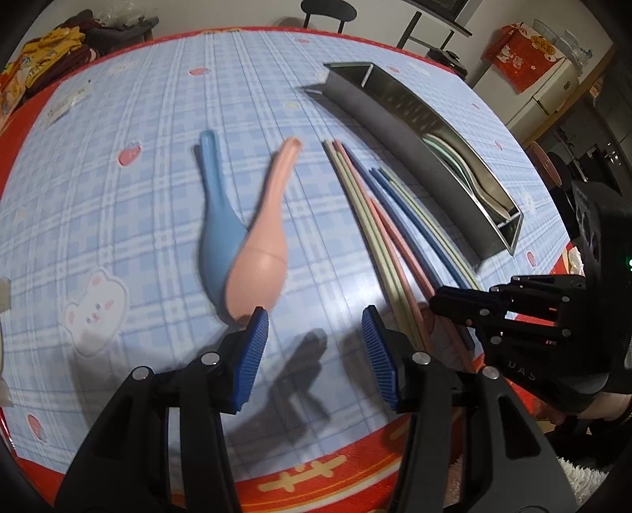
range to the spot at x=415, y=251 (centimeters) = 19.6
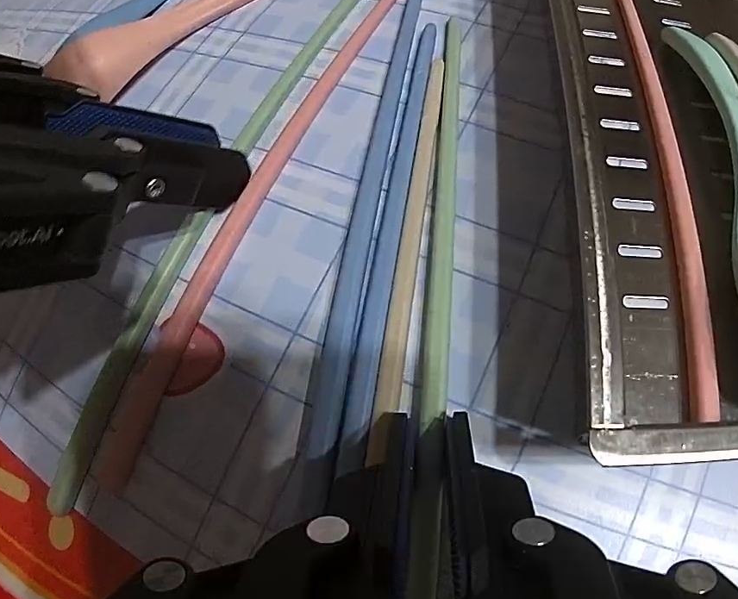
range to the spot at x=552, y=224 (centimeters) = 14.7
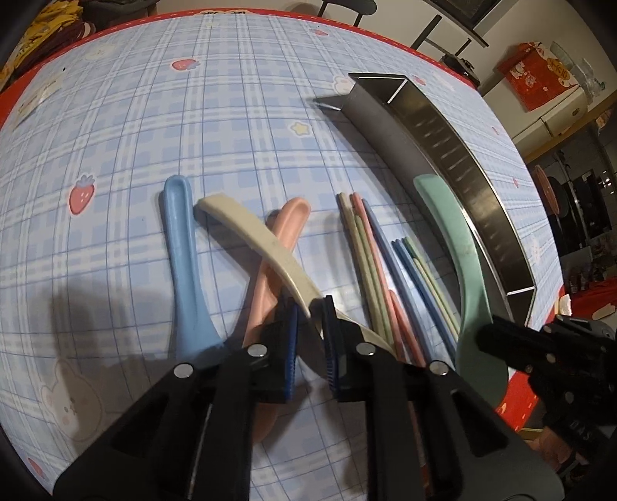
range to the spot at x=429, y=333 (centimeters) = 15.5
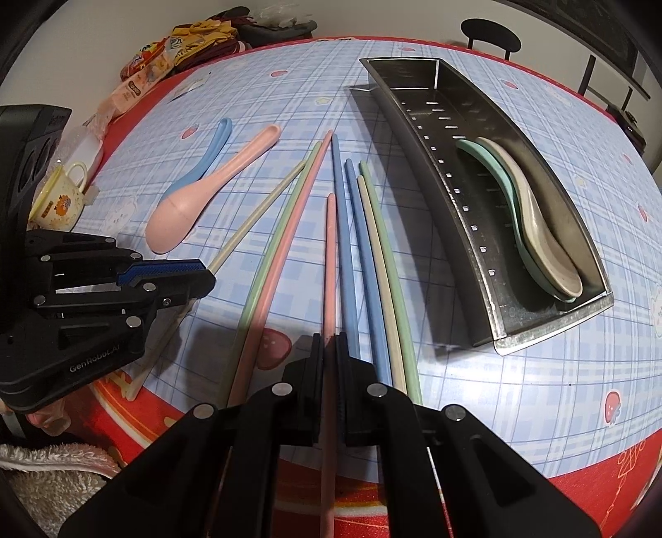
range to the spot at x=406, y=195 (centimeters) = 16.2
